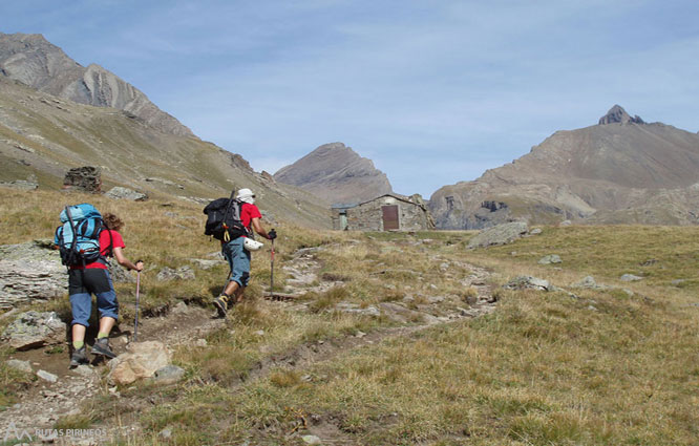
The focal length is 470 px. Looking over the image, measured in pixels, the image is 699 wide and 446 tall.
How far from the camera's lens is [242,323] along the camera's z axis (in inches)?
343

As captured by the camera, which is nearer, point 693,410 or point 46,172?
point 693,410

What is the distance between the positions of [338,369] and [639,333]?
29.1ft

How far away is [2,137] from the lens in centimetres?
6091

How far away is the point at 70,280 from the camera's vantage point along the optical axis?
23.0 feet

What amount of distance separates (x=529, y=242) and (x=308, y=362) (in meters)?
33.8

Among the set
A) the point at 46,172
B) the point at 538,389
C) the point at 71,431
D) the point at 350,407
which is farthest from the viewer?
the point at 46,172

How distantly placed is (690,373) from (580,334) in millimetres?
2261

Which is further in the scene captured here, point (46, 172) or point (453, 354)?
point (46, 172)

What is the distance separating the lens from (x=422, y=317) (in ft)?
36.9

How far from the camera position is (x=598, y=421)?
592 cm

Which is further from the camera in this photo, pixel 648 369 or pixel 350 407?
pixel 648 369

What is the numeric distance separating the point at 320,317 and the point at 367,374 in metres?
3.12

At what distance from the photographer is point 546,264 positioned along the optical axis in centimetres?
2964

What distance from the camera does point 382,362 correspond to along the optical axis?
7.42 m

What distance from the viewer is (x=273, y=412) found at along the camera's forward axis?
5527mm

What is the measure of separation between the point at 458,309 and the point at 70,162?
7107 cm

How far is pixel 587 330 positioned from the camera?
448 inches

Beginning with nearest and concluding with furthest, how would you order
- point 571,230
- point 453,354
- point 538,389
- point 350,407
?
point 350,407, point 538,389, point 453,354, point 571,230

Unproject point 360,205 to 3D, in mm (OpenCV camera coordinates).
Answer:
(1263, -2045, 54094)

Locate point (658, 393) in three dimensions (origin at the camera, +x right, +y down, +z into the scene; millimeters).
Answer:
(5110, 2811, 7801)

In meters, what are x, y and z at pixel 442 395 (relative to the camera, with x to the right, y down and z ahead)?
(1.26, 2.33, 6.39)

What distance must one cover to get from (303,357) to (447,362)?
2359 millimetres
